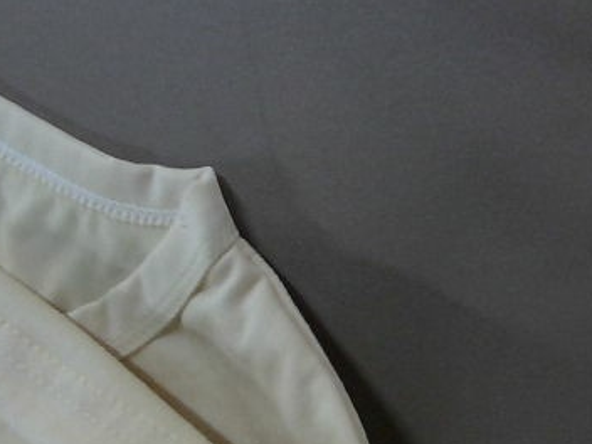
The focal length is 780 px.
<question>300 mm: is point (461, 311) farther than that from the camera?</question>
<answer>no</answer>
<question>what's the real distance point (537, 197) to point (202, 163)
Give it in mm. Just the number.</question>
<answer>90</answer>
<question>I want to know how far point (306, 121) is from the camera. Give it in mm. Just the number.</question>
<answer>210</answer>
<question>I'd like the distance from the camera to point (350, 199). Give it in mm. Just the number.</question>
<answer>206</answer>
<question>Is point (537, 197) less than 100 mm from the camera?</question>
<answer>no</answer>
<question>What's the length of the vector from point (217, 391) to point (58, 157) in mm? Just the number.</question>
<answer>86</answer>
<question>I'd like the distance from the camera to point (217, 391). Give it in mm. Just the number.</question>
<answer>218</answer>
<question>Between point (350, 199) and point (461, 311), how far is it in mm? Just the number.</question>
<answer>41</answer>
